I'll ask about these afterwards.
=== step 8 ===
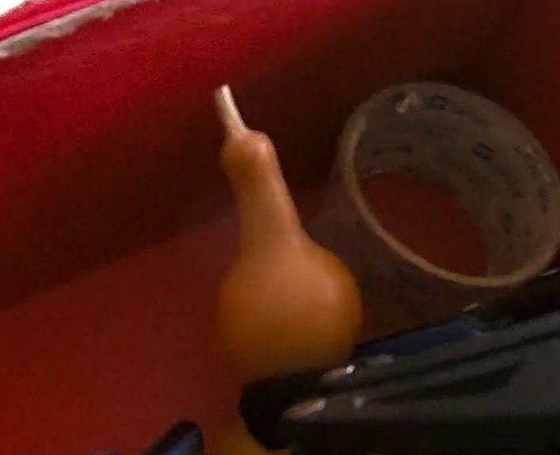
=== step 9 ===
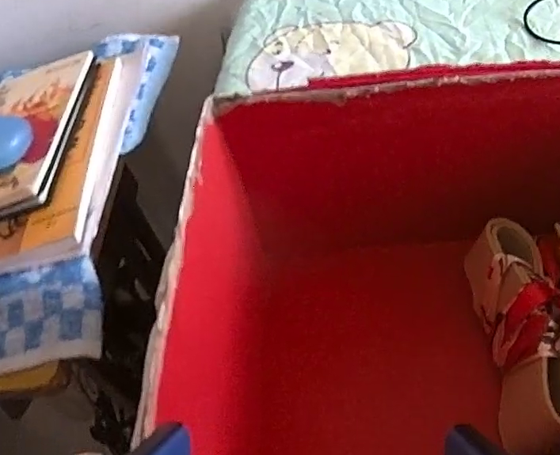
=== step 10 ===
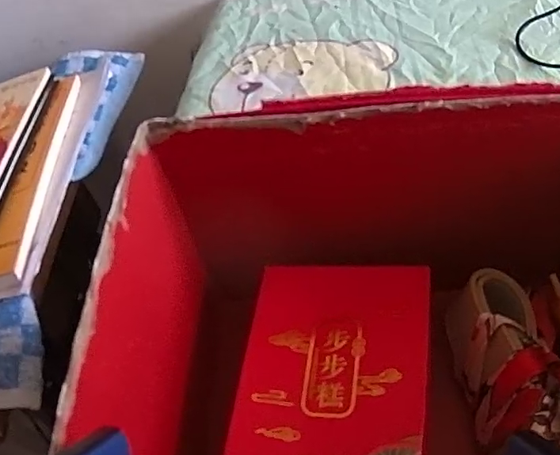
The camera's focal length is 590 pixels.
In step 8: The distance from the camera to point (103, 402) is 20.3cm.
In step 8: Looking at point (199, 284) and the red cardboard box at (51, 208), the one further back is point (199, 284).
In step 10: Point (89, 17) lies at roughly 64.6cm from the camera.
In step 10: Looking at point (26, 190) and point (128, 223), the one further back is point (26, 190).
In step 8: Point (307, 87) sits 18.3cm from the camera.
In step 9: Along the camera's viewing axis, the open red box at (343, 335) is 33.9cm out.
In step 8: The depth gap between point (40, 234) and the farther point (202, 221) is 5.2cm.
